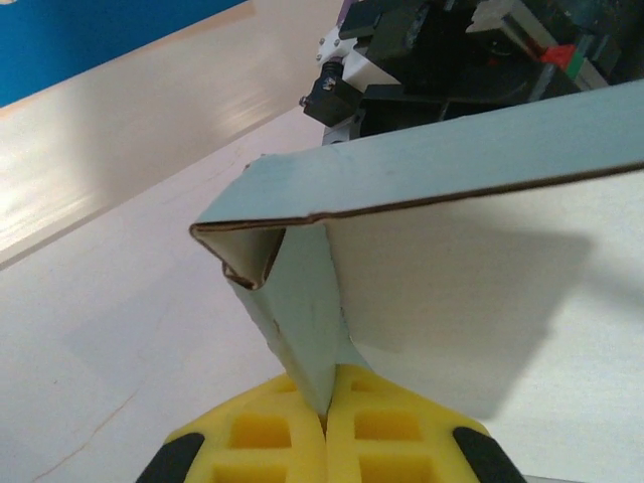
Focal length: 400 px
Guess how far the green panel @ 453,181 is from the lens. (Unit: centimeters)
4.9 cm

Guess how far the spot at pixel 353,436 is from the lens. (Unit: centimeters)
6.3 cm

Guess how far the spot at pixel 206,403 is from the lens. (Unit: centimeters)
20.0 cm

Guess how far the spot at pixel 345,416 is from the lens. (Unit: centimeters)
6.9 cm

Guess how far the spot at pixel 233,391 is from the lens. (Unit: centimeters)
20.0 cm

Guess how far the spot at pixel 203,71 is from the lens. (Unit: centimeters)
46.4 cm

